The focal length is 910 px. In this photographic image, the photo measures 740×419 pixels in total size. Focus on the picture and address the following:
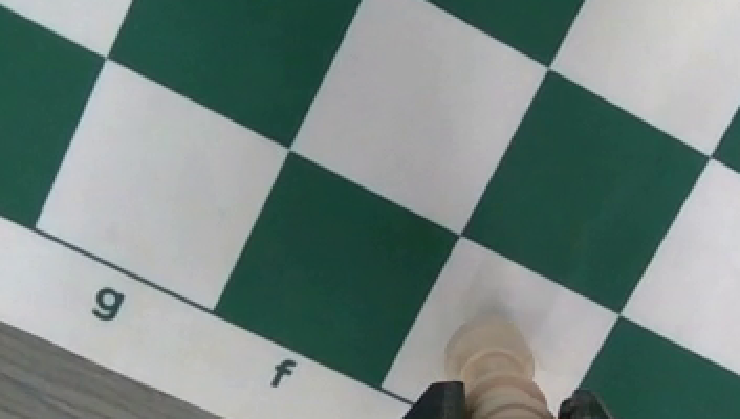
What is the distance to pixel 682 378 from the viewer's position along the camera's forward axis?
183mm

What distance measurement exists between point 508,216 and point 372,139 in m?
0.031

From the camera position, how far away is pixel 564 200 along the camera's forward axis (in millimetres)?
179

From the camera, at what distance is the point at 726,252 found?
177 mm

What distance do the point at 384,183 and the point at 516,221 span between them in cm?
2.7

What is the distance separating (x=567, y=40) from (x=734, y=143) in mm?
39

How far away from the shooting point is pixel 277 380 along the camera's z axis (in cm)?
19.0

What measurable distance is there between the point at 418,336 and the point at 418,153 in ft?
0.122

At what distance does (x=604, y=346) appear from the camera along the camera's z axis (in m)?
0.183

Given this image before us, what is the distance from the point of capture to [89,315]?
0.191m

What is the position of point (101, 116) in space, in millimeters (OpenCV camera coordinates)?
(-49, -17, 184)

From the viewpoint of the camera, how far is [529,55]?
0.175m

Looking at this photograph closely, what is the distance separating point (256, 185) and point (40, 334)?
5.3 centimetres

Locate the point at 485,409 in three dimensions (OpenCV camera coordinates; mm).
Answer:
(18, 31, 137)

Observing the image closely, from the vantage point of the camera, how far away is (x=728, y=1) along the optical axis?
0.170 m

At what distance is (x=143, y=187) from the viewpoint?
0.186 meters

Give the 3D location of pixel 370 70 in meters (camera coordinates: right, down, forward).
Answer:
(0.001, -0.026, 0.178)

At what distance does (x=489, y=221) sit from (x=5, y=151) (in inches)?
3.66
